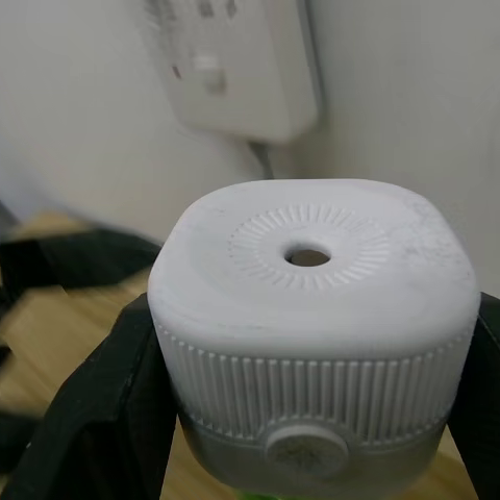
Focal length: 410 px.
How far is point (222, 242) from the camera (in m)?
0.078
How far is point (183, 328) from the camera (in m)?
0.061
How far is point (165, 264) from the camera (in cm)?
7.2
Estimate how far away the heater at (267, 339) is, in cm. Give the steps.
True span ≈ 5.0 cm
Endpoints: (157, 339), (471, 339)
Span in pixels = 471 - 157 = 314 px
Distance = focal length * true span / span in pixels = 410 * 5.0 / 314 = 6.5 cm
